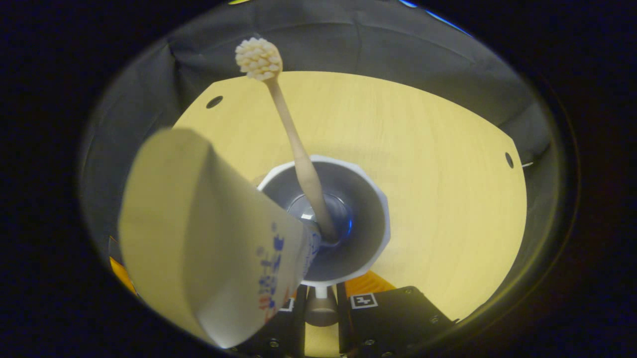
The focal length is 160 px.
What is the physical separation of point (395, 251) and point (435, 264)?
0.274ft

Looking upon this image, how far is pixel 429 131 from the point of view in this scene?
0.790ft

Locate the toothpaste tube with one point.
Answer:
(209,238)

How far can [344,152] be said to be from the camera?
9.32 inches

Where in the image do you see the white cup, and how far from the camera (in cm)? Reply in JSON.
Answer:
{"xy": [380, 213], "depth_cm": 8.2}

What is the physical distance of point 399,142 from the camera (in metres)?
0.236

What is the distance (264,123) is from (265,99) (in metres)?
0.091

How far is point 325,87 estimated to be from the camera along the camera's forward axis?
298mm

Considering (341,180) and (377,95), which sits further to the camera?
(377,95)

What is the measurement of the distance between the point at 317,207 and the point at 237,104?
1.208 ft

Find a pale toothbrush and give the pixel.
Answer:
(293,139)

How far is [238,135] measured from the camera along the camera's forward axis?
10.49 inches

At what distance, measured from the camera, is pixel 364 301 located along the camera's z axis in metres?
0.064

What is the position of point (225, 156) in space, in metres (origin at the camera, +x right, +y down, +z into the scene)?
(-0.171, -0.055, 0.253)

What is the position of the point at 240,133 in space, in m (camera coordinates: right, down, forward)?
(-0.152, -0.111, 0.268)

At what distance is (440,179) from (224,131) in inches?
16.51

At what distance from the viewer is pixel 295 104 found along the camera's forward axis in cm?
28.2

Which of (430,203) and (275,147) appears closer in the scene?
(430,203)

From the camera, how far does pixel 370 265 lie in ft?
0.231
